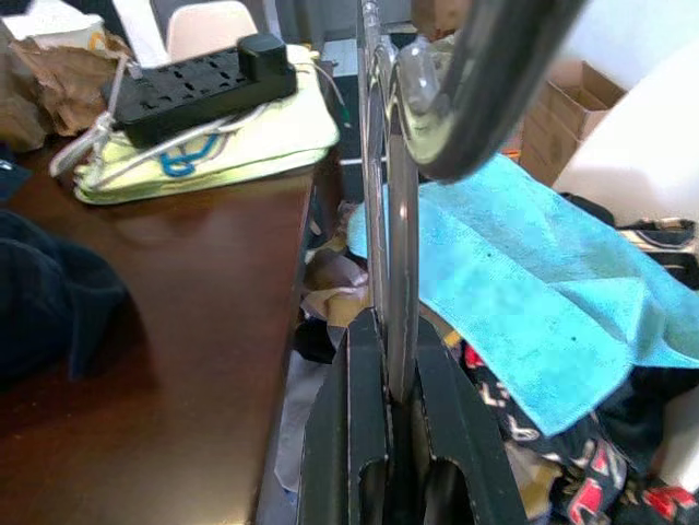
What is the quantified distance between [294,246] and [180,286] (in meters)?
0.09

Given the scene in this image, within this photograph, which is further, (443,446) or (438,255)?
(438,255)

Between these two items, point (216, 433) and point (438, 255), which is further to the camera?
point (438, 255)

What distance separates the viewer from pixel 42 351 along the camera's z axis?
0.915 feet

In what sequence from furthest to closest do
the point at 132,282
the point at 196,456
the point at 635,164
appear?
the point at 635,164 → the point at 132,282 → the point at 196,456

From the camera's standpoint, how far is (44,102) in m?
0.56

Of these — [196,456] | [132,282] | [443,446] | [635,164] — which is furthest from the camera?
[635,164]

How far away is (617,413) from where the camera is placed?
1.179ft

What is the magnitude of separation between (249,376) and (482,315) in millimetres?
187

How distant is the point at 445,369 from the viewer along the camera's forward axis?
79 millimetres

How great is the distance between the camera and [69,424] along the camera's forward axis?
0.25 metres

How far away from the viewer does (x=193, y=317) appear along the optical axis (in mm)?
302

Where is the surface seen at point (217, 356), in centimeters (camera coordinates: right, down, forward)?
(-8.1, 6.1, 27.2)

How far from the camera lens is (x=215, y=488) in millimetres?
216

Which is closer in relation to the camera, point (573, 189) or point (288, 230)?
point (288, 230)

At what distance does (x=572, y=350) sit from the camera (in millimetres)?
319

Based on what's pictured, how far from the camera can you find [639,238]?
453 millimetres

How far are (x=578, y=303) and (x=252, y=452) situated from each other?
0.867ft

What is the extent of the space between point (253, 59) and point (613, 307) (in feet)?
1.36

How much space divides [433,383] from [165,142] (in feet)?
1.52

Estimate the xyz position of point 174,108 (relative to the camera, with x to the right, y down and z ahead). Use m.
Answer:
(-0.182, -0.154, 0.459)

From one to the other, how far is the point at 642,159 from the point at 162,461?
55.6cm

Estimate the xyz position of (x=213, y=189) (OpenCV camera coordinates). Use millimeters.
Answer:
(-141, -70, 459)
